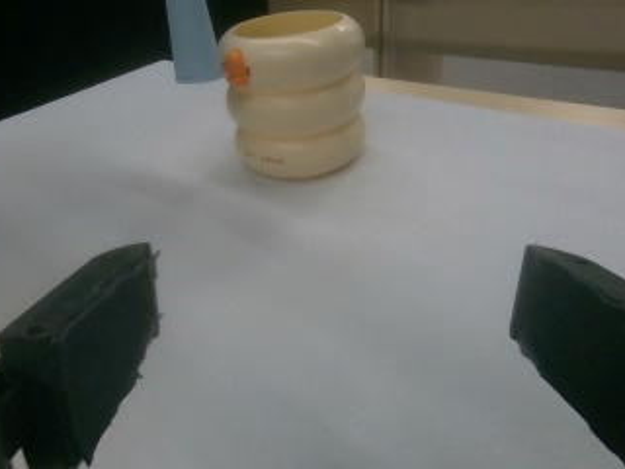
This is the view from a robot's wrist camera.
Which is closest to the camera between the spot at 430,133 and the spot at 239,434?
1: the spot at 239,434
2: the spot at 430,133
1
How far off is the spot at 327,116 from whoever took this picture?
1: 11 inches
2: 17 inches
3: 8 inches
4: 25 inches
1
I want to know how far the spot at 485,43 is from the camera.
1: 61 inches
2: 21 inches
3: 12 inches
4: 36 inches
1
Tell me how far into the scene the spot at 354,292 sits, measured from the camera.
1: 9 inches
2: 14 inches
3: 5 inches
1
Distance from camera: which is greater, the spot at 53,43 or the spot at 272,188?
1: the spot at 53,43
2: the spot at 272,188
1
